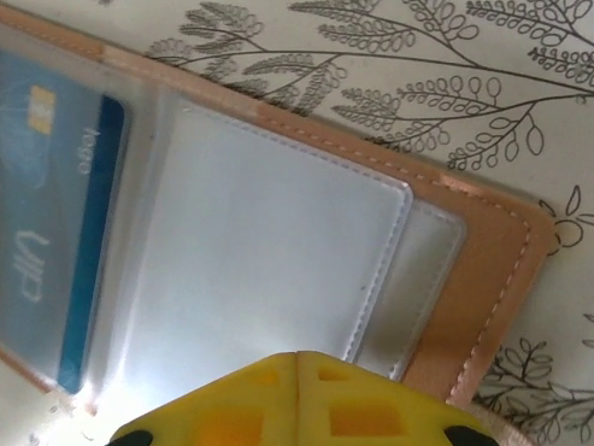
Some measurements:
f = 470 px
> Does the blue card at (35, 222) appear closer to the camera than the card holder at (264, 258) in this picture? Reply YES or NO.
NO
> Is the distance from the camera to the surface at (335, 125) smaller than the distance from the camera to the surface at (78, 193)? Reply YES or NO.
YES
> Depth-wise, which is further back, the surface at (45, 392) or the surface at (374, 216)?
It's the surface at (45, 392).
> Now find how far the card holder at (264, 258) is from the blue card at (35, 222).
roughly 0.075 metres
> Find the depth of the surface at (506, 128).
The depth is 0.082 metres.
